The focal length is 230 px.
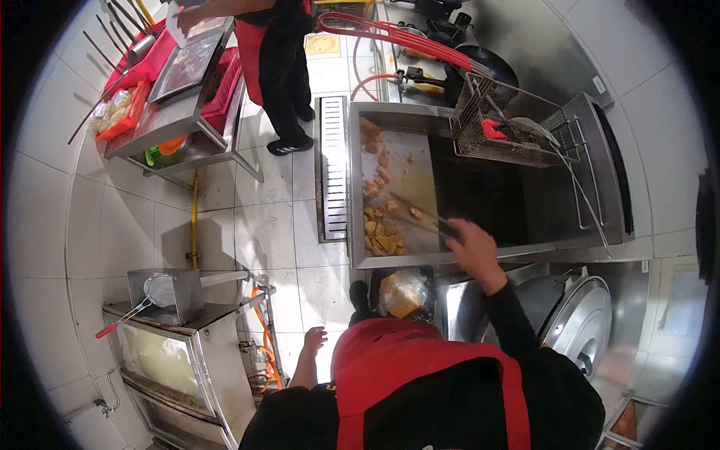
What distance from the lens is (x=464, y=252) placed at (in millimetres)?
394

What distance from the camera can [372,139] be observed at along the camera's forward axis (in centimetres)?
56.7

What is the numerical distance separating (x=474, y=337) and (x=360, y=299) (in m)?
0.74

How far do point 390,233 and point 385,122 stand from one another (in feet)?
0.98

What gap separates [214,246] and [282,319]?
0.64 metres

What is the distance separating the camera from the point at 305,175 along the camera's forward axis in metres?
1.39

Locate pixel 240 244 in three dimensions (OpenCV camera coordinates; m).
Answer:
(-0.766, 0.109, 1.314)

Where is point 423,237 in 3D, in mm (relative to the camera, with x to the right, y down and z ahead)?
(154, 25, 568)

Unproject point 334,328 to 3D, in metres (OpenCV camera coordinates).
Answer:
(-0.167, 0.617, 1.301)

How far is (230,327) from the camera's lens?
666 millimetres

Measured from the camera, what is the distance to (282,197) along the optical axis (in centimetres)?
135.8

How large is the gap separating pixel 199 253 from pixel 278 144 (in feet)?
2.89

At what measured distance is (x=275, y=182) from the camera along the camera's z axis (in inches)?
54.21

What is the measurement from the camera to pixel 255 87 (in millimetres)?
783

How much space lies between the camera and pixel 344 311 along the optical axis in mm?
1304

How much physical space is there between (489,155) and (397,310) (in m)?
0.75

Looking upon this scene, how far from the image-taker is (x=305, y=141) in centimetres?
132.9
